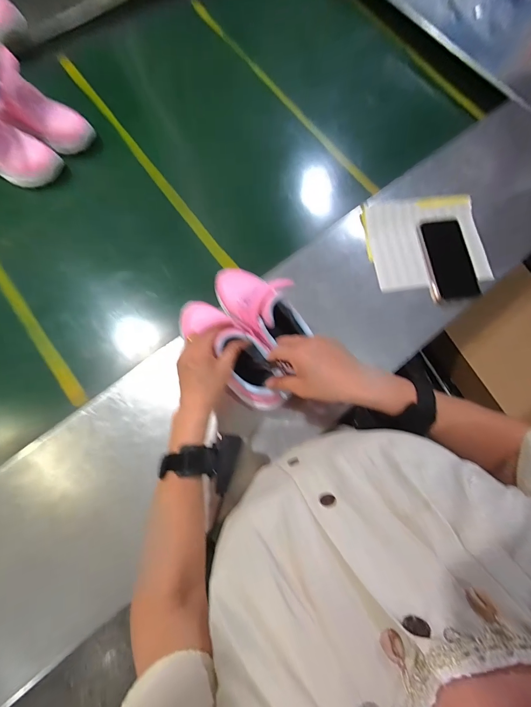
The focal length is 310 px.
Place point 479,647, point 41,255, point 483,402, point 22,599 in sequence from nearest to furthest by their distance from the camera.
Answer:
point 479,647, point 22,599, point 41,255, point 483,402

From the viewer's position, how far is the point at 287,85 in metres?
0.799

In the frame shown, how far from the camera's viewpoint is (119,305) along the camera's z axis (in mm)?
555

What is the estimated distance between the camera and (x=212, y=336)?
1.288ft

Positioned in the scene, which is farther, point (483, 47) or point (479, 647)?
point (483, 47)

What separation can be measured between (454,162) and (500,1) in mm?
433

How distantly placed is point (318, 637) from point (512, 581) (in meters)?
0.107

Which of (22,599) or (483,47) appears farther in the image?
(483,47)

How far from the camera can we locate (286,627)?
0.183 meters

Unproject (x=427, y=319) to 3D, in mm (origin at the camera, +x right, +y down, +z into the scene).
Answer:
(263, -56, 506)

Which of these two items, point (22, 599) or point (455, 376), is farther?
point (455, 376)

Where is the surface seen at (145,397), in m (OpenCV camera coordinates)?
(-0.193, 0.071, 0.499)

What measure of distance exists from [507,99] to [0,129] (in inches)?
37.07

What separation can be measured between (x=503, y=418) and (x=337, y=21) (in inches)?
34.34

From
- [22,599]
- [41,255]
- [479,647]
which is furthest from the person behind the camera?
[41,255]

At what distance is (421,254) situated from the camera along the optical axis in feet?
1.809

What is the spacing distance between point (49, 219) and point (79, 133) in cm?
17.8

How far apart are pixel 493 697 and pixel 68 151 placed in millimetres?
857

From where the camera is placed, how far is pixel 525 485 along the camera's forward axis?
25.3 centimetres

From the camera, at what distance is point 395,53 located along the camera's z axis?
0.649 meters

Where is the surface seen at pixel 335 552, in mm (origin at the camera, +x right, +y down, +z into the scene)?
(47, 134, 209)

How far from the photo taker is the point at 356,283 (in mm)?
552

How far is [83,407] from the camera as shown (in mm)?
496
